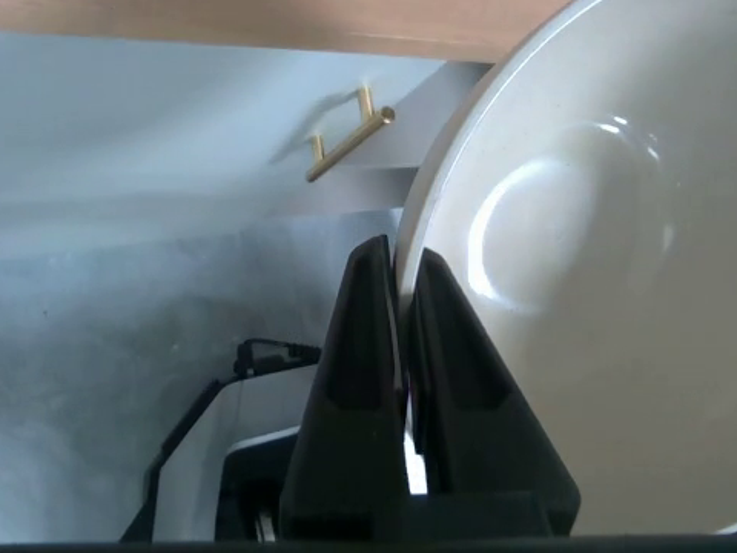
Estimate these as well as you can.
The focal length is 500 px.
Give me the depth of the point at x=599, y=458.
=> 6.4in.
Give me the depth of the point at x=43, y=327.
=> 30.7in.
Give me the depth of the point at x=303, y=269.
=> 39.0in.
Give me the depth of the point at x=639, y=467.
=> 6.3in.
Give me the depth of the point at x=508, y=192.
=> 6.2in.
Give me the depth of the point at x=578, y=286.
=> 6.9in.
